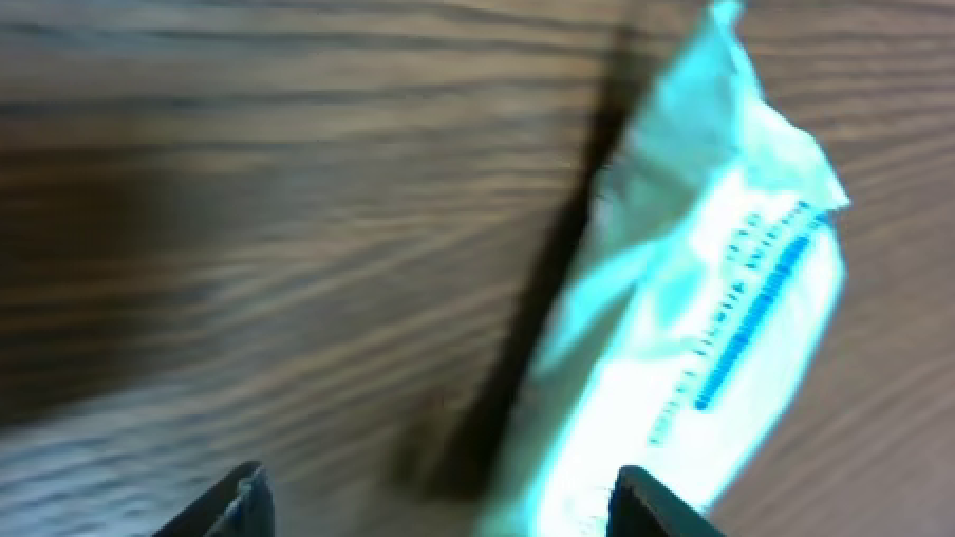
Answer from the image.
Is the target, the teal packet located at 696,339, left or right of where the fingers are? Right
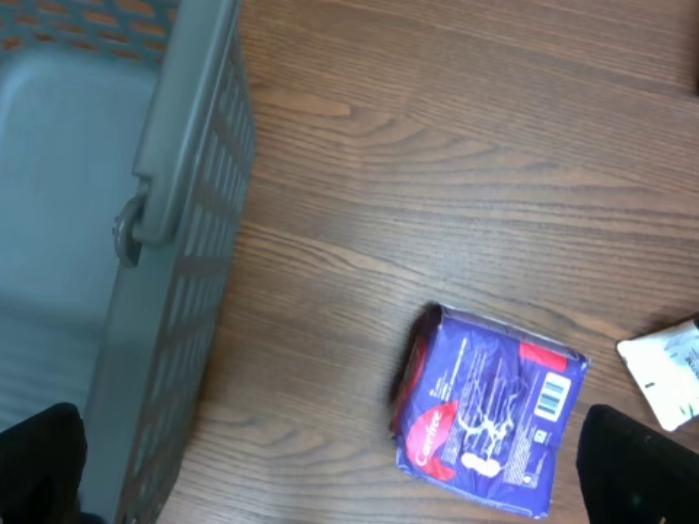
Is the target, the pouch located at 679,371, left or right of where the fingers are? Right
